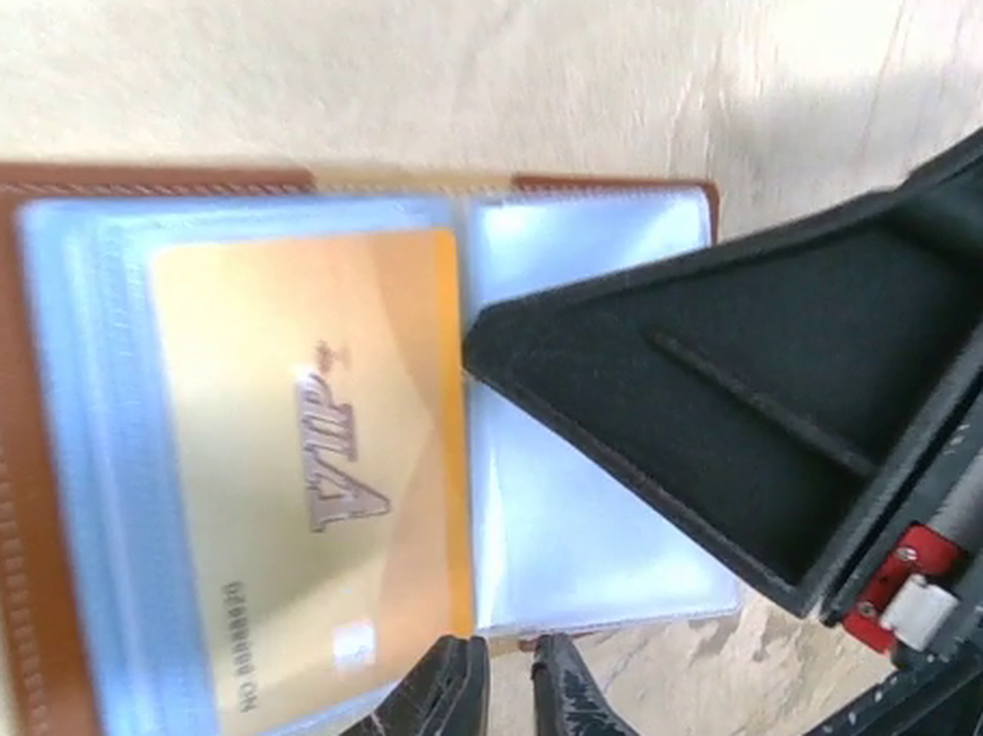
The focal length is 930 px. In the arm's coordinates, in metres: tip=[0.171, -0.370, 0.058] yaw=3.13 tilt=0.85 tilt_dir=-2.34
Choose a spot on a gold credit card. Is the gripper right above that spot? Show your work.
Gold credit card: pixel (305, 469)
Spot straight below the gripper: (382, 584)
Error right in the picture: about -0.014 m
Error up in the picture: about 0.025 m
Picture right, in the arm's axes = (cos(yaw), sin(yaw)) = (cos(3.13), sin(3.13)) = (-1.000, 0.012)
Picture up, in the arm's axes = (-sin(yaw), cos(yaw)) = (-0.012, -1.000)
Move = error right * picture right + error up * picture up = -0.014 * (-1.000, 0.012) + 0.025 * (-0.012, -1.000) = (0.014, -0.025) m
Goal = tip + move = (0.171, -0.370) + (0.014, -0.025) = (0.185, -0.395) m
Distance to move = sqrt(0.014^2 + (-0.025)^2) = 0.029 m
Lined up (within 0.02 m)? 0.029 >= 0.02, so no
